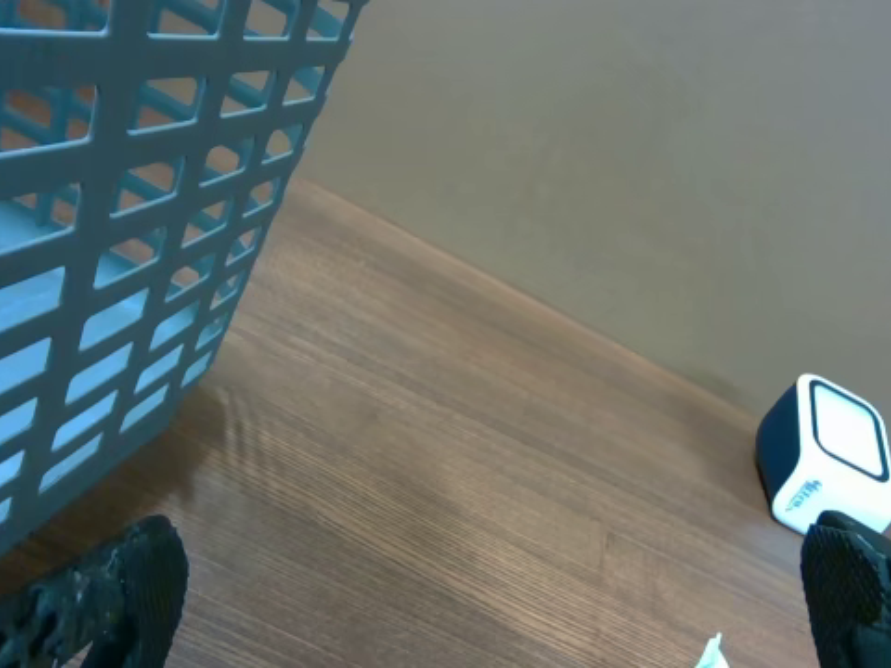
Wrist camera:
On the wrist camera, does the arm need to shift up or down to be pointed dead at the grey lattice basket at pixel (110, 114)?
up

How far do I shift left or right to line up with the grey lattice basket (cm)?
8.3 to the left

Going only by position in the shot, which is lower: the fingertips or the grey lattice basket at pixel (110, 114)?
the fingertips

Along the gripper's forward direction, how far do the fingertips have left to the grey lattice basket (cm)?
6.6

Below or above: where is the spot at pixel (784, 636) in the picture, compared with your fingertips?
below

